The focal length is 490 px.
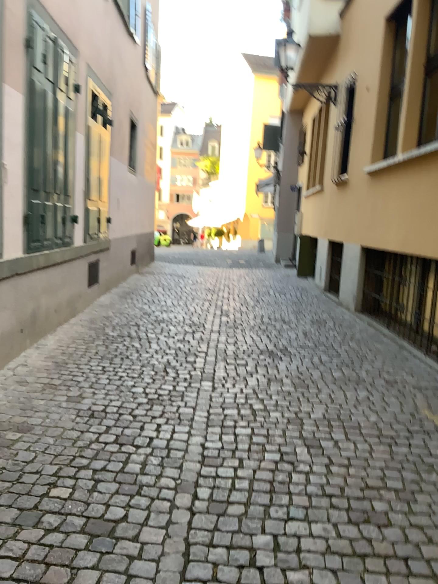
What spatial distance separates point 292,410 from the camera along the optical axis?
3436 millimetres

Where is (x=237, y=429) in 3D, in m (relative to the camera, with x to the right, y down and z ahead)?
(0.12, 0.91, 3.11)

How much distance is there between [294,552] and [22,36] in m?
3.94

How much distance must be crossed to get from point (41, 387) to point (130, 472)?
52.2 inches

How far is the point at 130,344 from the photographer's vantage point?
470 centimetres

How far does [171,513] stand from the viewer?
2189 millimetres

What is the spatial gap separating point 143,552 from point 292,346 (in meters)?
3.20

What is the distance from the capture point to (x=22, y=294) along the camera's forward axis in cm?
406

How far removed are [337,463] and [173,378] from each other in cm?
164

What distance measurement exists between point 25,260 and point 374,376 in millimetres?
3178

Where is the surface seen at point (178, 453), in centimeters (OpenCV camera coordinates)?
(-22, 94, 274)

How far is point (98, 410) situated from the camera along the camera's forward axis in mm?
3221

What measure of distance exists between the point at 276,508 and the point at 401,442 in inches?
46.3

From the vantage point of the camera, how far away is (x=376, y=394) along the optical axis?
3912 mm

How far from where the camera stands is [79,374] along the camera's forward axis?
3867 mm

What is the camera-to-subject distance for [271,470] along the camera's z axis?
261 cm

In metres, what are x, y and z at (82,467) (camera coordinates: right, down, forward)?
(-0.69, 0.93, 2.50)

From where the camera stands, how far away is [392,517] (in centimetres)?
222
